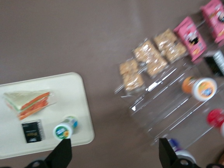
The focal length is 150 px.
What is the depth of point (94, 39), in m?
0.508
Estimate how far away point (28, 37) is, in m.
0.499
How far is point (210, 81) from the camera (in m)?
0.370
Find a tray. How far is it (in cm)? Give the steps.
Position in the image: (78, 91)
Edge pixels: (35, 79), (48, 150)
Size in pixels = sqrt((48 - 35)^2 + (150 - 79)^2) = 72 px
Physical size: about 27.1 cm
Depth = focal length * physical size / size in pixels = 150 * 27.1 / 72 = 56.5 cm
